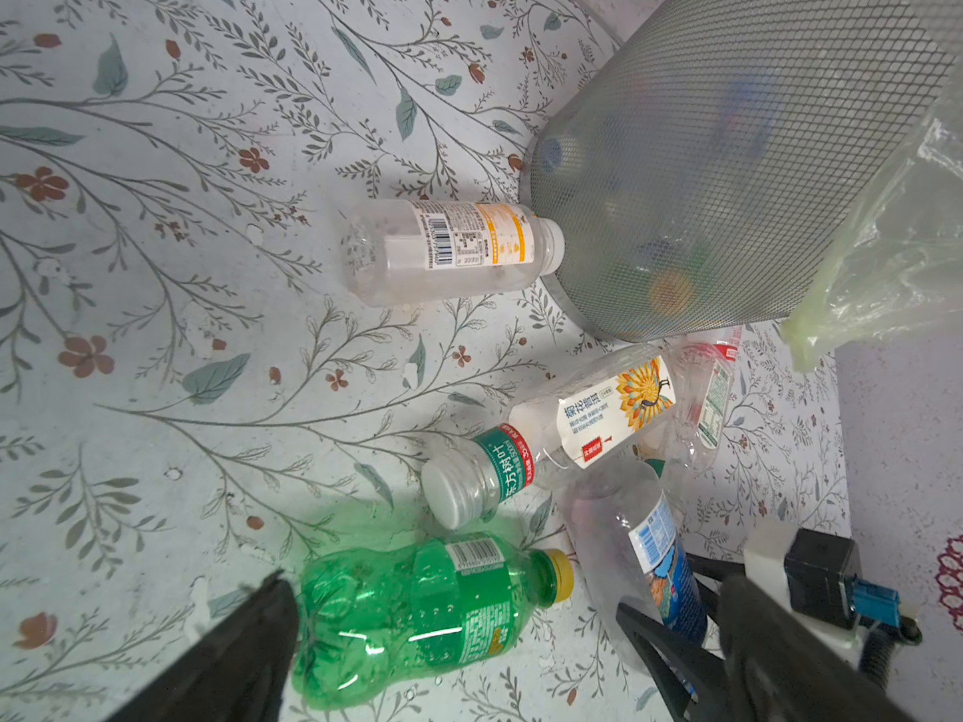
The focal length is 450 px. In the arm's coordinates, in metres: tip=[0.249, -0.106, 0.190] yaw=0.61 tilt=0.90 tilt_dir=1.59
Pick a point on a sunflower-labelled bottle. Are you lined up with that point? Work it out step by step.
Sunflower-labelled bottle: pixel (583, 414)
Going straight down, the gripper lands at: (309, 524)
Offset right in the image ≈ 0.148 m
Offset up in the image ≈ 0.058 m
Image right, in the arm's axes = (cos(yaw), sin(yaw)) = (cos(0.61), sin(0.61)) = (0.820, 0.573)
Image up, in the arm's axes = (-sin(yaw), cos(yaw)) = (-0.573, 0.820)
Move = offset right × image right + offset up × image up = 0.148 × (0.820, 0.573) + 0.058 × (-0.573, 0.820) = (0.088, 0.132) m
Goal = tip + move = (0.249, -0.106) + (0.088, 0.132) = (0.337, 0.026) m
Distance to move = √(0.088² + 0.132²) = 0.159 m
Lined up (within 0.02 m)? 0.159 ≥ 0.02, so no
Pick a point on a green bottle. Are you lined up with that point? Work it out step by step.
Green bottle: pixel (415, 611)
Going straight down, the gripper lands at: (309, 524)
Offset right in the image ≈ 0.038 m
Offset up in the image ≈ -0.034 m
Image right, in the arm's axes = (cos(yaw), sin(yaw)) = (cos(0.61), sin(0.61)) = (0.820, 0.573)
Image up, in the arm's axes = (-sin(yaw), cos(yaw)) = (-0.573, 0.820)
Move = offset right × image right + offset up × image up = 0.038 × (0.820, 0.573) + (-0.034) × (-0.573, 0.820) = (0.051, -0.006) m
Goal = tip + move = (0.249, -0.106) + (0.051, -0.006) = (0.300, -0.112) m
Distance to move = √(0.051² + (-0.006)²) = 0.051 m
Lined up (within 0.02 m)? 0.051 ≥ 0.02, so no
